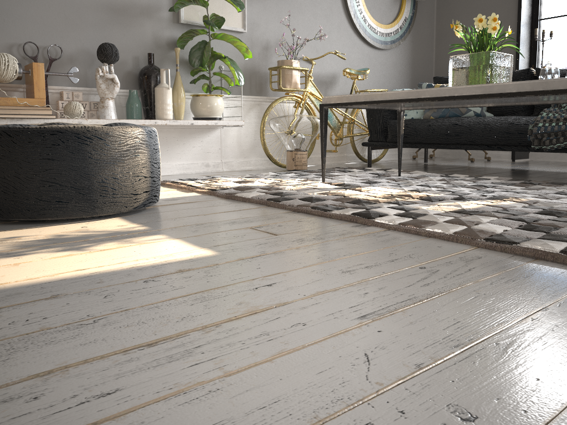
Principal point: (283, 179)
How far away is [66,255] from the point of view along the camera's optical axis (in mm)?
1269

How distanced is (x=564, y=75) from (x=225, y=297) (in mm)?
3419

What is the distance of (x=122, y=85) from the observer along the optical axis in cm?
331

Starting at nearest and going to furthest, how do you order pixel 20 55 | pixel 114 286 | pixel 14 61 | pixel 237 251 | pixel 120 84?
pixel 114 286
pixel 237 251
pixel 14 61
pixel 20 55
pixel 120 84

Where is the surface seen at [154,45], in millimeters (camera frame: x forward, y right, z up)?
(3437, -903, 940)

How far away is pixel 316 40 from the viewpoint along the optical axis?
162 inches

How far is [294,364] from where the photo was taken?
68 centimetres

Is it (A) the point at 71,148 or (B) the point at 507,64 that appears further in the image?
(B) the point at 507,64

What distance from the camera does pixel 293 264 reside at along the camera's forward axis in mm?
1179

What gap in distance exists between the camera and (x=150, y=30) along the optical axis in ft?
11.2

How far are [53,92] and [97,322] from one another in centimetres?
259

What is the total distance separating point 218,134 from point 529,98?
229 centimetres

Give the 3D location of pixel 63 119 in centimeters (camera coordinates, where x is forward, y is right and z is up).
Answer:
(281, -126, 34)

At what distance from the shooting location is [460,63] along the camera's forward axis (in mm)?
2372

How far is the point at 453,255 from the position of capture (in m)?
1.26

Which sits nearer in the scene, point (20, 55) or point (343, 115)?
point (20, 55)

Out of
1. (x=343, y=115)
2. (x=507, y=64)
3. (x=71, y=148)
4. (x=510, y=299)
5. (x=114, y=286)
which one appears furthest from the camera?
(x=343, y=115)

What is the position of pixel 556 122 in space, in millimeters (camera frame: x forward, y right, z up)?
(2970, 1656, 346)

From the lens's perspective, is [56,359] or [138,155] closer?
[56,359]

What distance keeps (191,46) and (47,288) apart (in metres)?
2.88

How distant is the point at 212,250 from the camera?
131 centimetres

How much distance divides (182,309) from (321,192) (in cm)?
154

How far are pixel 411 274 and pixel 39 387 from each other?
30.1 inches
